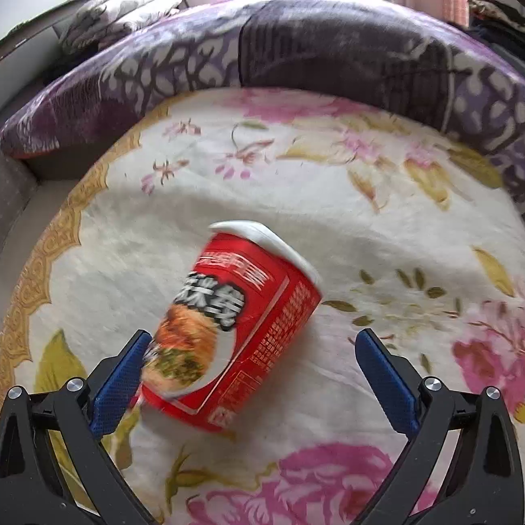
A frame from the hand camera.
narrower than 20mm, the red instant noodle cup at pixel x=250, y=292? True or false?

False.

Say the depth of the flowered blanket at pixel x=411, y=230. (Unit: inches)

About 5.3in.

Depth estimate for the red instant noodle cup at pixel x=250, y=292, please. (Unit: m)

0.098m, roughly.

